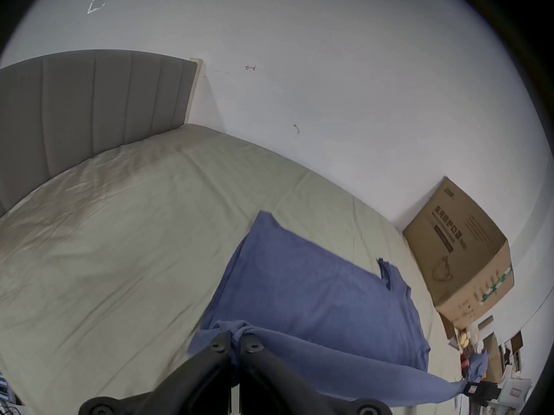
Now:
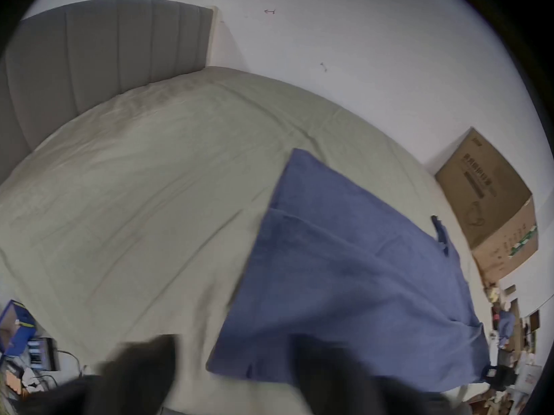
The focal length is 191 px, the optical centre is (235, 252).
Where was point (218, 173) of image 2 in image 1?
[151, 289]
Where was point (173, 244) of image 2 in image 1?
[108, 359]
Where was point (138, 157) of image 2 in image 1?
[88, 259]
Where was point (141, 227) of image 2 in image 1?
[86, 339]
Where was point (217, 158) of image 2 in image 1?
[154, 269]
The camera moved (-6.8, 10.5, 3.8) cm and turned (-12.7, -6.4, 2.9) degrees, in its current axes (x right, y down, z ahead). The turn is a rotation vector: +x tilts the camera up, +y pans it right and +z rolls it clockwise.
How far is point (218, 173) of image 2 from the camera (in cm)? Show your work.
Same point in image 1: (151, 289)
Lens distortion: too large to triangulate
Depth ≈ 24.0 cm
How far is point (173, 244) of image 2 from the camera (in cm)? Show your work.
Same point in image 1: (108, 359)
Lens distortion: too large to triangulate
Depth ≈ 18.3 cm
